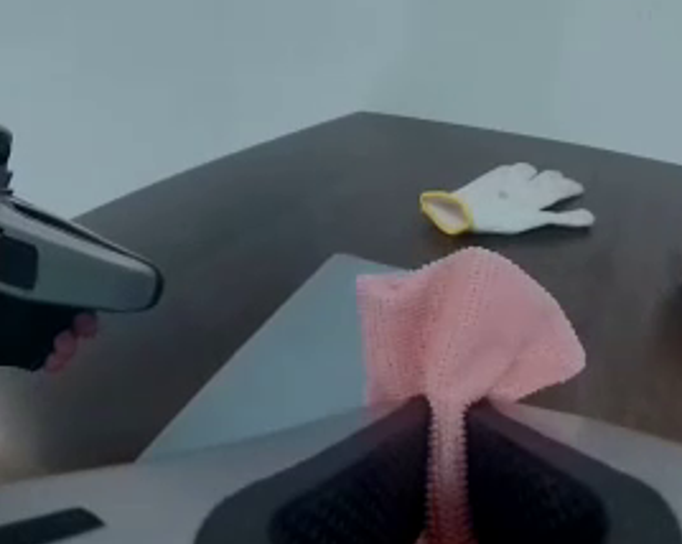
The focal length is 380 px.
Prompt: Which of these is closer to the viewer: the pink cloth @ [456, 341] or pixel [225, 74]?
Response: the pink cloth @ [456, 341]

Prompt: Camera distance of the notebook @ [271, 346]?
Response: around 26.6 centimetres

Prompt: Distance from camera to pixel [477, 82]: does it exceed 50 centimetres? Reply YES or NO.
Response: YES

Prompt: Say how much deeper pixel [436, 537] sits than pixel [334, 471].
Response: around 3.2 centimetres

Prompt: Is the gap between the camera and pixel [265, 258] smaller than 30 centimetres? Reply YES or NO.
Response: NO

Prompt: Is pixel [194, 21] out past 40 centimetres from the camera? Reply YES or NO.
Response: YES

